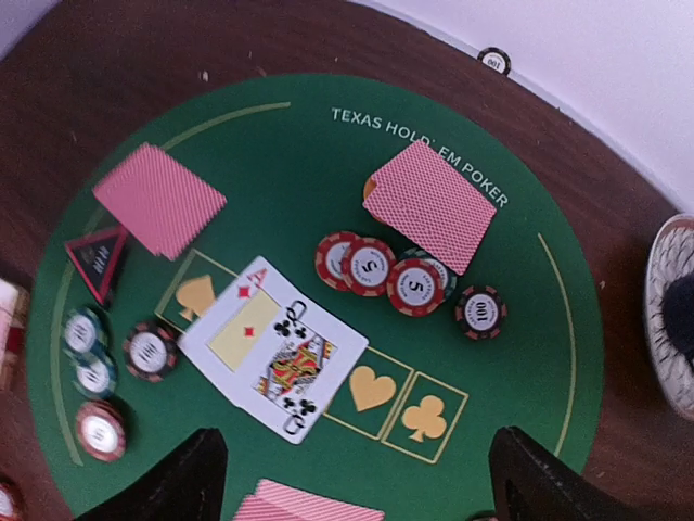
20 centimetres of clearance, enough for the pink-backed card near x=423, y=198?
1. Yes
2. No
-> 1
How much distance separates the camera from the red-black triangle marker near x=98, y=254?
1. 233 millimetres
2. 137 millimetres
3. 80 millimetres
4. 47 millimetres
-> 1
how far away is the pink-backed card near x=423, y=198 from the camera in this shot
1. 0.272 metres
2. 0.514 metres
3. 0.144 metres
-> 1
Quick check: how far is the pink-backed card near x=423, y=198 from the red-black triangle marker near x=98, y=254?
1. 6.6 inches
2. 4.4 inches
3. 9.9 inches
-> 3
